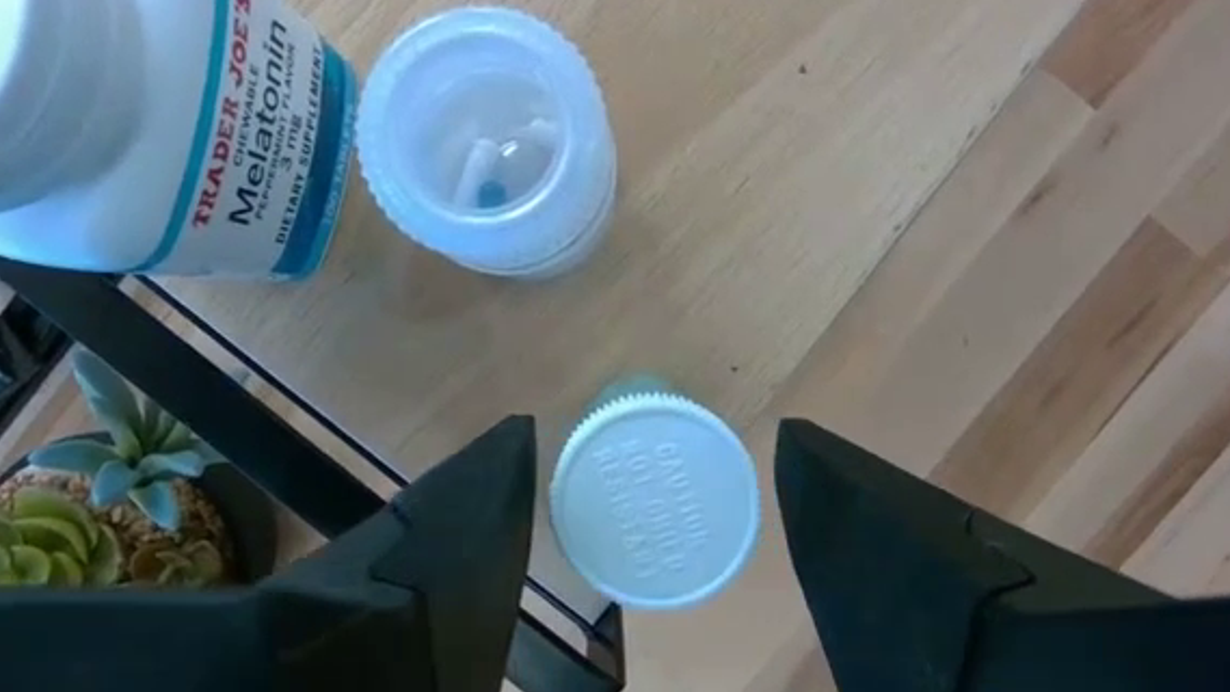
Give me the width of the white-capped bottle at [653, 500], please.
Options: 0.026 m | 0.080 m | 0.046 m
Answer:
0.026 m
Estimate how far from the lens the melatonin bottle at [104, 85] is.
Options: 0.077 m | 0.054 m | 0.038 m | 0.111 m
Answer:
0.077 m
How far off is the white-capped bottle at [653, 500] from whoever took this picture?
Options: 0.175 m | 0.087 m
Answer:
0.087 m
